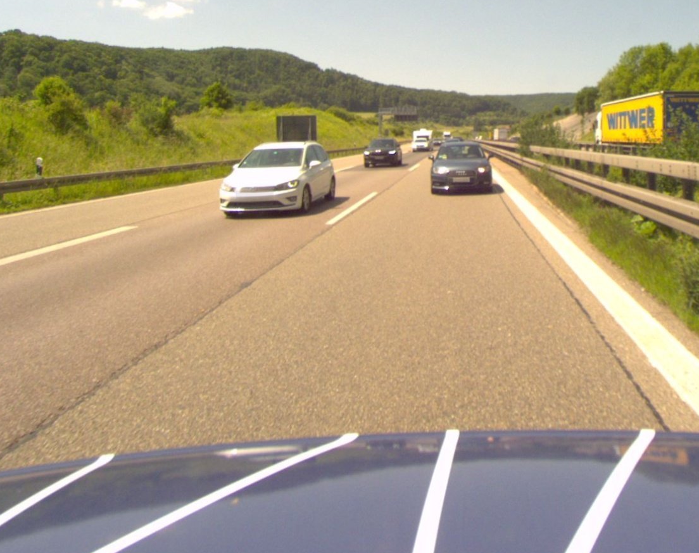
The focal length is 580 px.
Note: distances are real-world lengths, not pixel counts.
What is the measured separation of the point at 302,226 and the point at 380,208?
8.93ft

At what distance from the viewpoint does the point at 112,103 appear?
31.5 meters

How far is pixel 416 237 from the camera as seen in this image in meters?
9.67

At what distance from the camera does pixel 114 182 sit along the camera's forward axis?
68.8ft

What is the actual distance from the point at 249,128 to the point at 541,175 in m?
38.9

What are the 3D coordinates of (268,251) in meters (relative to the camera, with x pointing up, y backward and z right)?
(0.45, -9.37, -1.15)

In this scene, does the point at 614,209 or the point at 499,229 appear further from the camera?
the point at 499,229

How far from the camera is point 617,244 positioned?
275 inches

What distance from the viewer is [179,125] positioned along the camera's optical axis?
36.7m

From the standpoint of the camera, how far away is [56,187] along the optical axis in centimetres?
1825

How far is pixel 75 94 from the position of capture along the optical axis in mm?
26890

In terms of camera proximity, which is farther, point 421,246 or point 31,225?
point 31,225

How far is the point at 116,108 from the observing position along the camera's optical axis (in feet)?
100

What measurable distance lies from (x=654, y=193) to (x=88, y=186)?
1701cm

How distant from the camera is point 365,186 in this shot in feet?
65.4

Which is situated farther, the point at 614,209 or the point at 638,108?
the point at 638,108

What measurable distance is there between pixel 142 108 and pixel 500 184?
23.6 meters

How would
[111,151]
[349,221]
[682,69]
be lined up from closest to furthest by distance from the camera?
[349,221], [111,151], [682,69]

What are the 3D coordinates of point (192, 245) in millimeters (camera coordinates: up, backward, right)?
(608, -10451, -2520)

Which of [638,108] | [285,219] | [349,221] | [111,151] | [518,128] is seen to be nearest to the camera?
[349,221]

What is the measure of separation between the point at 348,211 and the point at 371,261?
5.75m

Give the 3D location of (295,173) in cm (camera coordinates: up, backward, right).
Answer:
(224, -1277, -107)

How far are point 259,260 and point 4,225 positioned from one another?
28.9 ft
